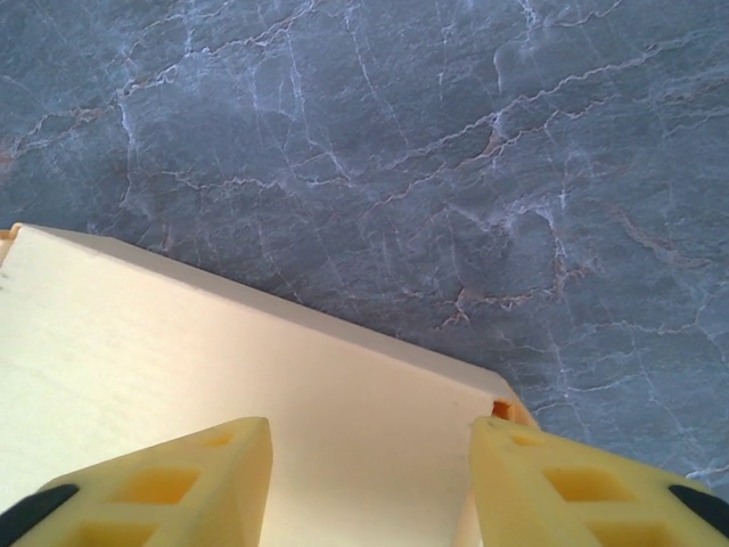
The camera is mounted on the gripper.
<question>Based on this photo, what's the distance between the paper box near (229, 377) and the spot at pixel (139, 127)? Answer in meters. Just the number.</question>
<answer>0.113</answer>
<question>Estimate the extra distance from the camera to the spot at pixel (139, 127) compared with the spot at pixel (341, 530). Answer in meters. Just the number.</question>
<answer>0.065</answer>
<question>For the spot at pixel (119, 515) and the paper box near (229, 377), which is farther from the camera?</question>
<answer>paper box near (229, 377)</answer>
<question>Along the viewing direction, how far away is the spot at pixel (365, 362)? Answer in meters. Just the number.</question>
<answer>0.107</answer>
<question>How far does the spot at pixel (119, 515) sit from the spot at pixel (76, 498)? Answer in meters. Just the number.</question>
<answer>0.008</answer>
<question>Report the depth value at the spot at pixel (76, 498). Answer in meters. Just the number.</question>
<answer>0.061</answer>
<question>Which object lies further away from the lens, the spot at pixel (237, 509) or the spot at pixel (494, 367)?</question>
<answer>spot at pixel (494, 367)</answer>
